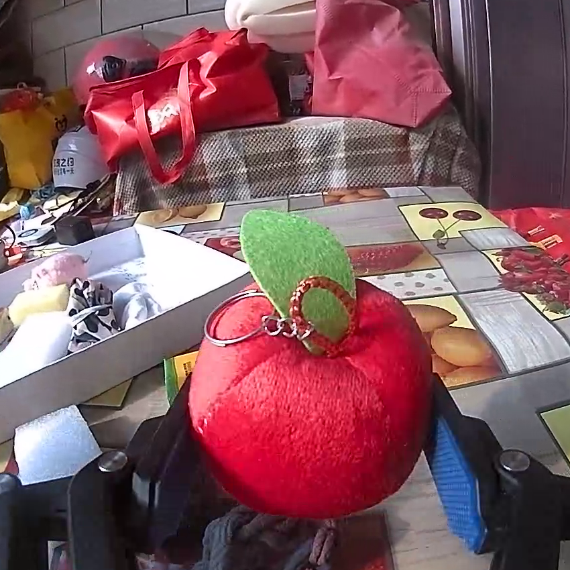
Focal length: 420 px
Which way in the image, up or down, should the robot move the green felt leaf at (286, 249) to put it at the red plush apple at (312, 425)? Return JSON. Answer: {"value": "down"}
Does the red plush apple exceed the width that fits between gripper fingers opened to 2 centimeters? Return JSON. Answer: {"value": true}
